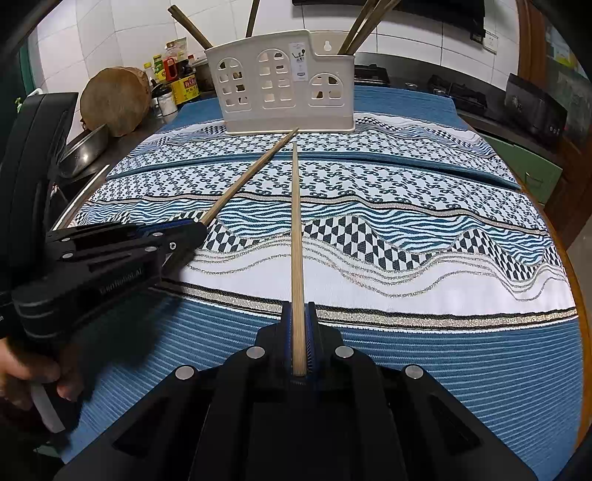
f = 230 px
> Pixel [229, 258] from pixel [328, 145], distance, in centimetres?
Roughly 17.5 centimetres.
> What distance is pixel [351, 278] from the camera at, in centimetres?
Around 13.9 centimetres.
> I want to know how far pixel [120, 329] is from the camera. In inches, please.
I'd say 5.1 inches.
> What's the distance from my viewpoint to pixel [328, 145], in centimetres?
24.2 centimetres or so.
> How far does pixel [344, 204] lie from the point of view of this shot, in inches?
I'd estimate 7.1 inches.
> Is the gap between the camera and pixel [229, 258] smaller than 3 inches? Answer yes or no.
No
